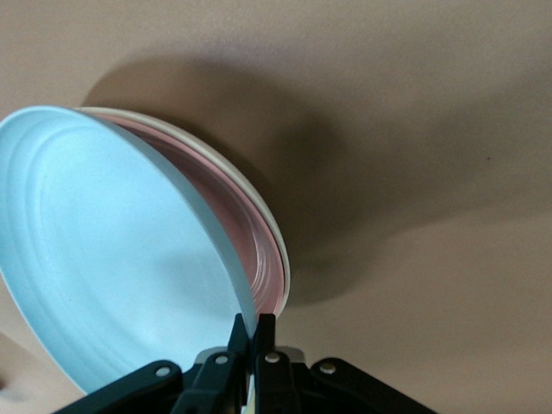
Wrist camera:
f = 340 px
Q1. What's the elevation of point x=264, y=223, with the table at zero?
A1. 40 mm

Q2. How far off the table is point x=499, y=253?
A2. 0 mm

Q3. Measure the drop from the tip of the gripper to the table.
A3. 71 mm

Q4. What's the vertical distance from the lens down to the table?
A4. 164 mm

